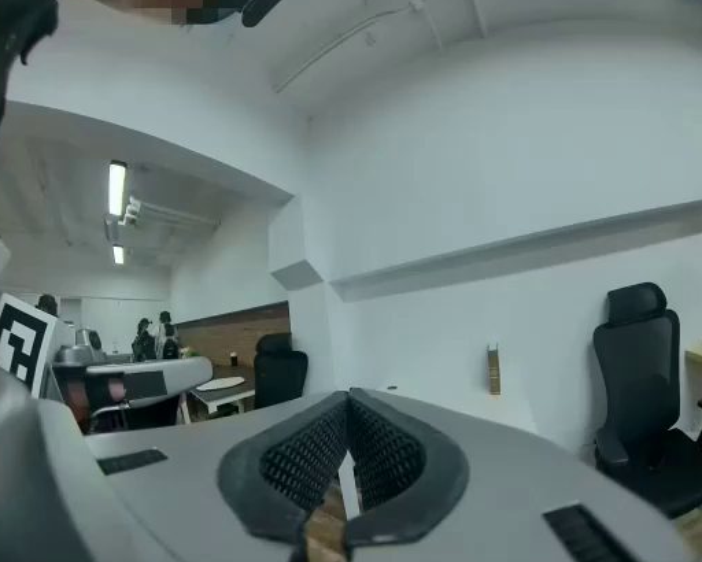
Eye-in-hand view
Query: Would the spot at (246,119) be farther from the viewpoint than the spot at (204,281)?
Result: no
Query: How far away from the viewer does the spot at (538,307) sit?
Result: approximately 81.7 centimeters
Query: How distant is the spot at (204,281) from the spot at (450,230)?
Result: approximately 331.1 centimeters
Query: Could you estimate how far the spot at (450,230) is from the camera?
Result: approximately 96.8 centimeters
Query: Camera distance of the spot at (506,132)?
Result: approximately 81.1 centimeters
